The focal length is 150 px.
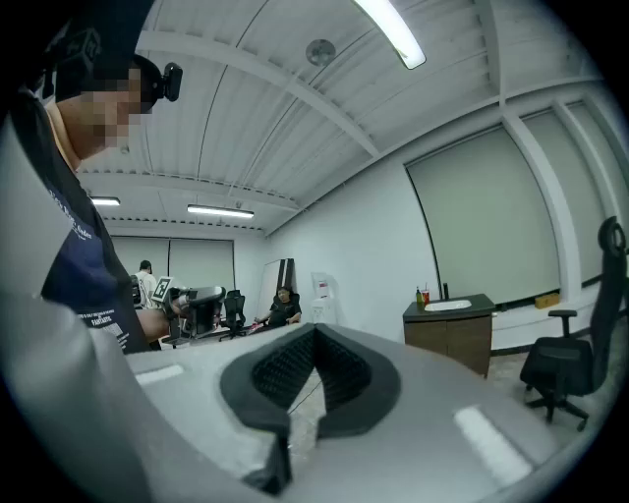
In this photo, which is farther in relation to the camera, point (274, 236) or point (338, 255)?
point (274, 236)

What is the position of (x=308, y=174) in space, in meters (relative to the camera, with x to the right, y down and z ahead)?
(-0.121, -1.229, 2.260)

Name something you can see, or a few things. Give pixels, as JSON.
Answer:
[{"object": "sink cabinet", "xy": [451, 334]}, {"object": "office chair", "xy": [571, 373]}]

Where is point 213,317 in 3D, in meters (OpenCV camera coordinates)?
(-0.224, 0.151, 0.269)

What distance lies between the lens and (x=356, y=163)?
1.950 meters

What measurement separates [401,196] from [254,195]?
7.668 ft

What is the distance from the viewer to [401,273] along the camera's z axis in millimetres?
1675

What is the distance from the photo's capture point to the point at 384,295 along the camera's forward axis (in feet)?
5.971

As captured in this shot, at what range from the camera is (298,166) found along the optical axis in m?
2.049

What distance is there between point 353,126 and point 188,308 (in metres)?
1.905

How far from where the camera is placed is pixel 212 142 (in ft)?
4.278

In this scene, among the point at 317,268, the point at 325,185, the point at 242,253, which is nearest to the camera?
the point at 325,185

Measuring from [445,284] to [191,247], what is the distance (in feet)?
16.007

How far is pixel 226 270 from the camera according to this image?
3.600m

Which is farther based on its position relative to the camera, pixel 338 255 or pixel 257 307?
pixel 257 307

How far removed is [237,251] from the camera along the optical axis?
3837mm

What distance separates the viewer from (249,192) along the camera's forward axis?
2372 mm

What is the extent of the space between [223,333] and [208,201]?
114.78 inches
